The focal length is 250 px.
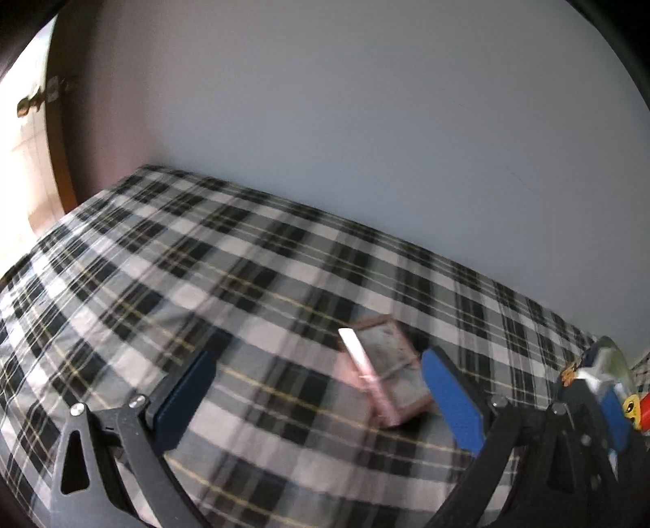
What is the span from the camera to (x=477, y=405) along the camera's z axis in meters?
0.061

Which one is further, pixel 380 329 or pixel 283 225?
pixel 283 225

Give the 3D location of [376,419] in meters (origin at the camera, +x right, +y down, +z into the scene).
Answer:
(0.035, 0.085, 0.131)

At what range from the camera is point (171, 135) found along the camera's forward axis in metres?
0.281

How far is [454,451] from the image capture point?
0.387 ft

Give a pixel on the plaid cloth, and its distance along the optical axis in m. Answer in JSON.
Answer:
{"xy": [252, 284], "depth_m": 0.189}

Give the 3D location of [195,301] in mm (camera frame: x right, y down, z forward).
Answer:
(-90, 17, 167)

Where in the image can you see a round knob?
(27, 106)

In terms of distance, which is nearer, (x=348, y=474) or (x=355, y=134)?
(x=348, y=474)

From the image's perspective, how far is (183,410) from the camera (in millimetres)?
71

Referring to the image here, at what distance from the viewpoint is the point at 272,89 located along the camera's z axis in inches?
8.49

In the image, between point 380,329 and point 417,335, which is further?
point 417,335

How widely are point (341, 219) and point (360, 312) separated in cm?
13.6

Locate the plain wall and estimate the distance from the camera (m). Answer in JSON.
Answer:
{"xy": [366, 122], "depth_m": 0.216}

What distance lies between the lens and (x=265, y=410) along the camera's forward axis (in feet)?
0.410

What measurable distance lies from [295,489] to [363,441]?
48 millimetres

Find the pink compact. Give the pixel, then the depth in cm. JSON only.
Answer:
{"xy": [386, 369], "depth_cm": 14.1}

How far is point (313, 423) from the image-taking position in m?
0.124

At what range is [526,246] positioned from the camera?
23.0cm

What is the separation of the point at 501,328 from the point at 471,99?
238 millimetres

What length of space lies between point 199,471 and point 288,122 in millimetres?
313
